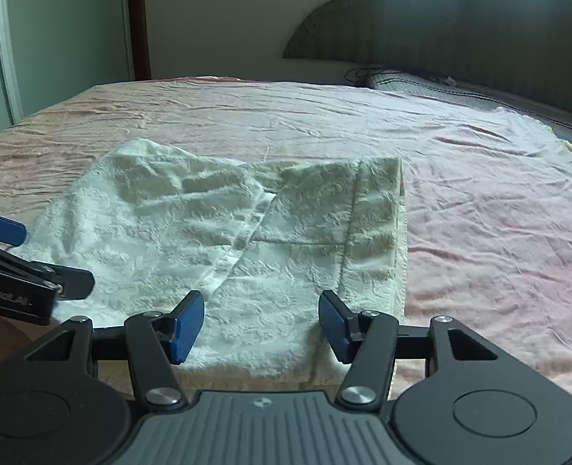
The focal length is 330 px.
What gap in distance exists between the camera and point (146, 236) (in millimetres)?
237

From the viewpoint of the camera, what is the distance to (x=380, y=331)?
0.088m

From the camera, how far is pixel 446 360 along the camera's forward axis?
68mm

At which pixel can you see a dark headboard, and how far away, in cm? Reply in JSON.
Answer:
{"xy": [488, 24], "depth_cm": 107.6}

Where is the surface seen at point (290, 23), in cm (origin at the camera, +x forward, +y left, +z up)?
(129.0, -3.3, 93.4)

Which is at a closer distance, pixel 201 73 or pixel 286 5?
pixel 286 5

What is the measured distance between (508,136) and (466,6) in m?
1.016

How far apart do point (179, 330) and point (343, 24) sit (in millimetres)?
1497

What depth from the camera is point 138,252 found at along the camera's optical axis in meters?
0.225

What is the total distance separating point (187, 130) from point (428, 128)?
409mm

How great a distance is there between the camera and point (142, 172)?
0.282 meters

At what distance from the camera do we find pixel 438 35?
1175mm

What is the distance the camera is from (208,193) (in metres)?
0.267

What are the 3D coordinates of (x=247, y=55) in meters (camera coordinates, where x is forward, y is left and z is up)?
(1.407, 0.170, 0.832)

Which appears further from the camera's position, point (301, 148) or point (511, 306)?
point (301, 148)

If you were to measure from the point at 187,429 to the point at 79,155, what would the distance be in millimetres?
488

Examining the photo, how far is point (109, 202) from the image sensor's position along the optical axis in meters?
0.261

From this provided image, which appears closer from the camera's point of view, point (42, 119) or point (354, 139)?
point (354, 139)
